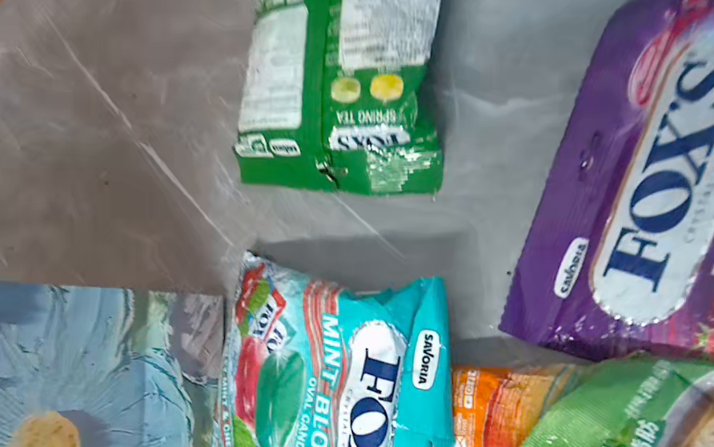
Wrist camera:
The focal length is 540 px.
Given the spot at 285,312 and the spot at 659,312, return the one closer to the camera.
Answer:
The spot at 659,312 is closer to the camera.
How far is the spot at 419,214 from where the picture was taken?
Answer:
Depth: 28.0 cm.
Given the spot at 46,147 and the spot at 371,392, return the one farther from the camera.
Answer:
The more distant is the spot at 46,147.
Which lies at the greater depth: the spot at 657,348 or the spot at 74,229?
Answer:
The spot at 74,229, I'd say.
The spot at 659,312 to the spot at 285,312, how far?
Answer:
About 16.1 cm.
